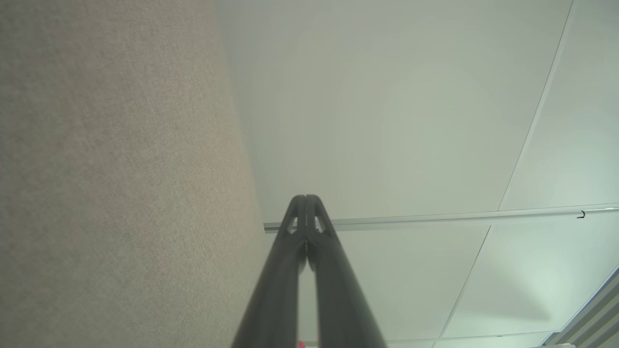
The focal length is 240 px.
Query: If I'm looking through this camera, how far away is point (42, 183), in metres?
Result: About 0.111 metres
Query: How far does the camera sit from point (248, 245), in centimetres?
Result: About 42.3 centimetres
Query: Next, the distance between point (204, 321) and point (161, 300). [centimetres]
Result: About 8.8 centimetres
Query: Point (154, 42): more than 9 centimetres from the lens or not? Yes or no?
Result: Yes
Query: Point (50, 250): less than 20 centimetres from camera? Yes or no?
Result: Yes
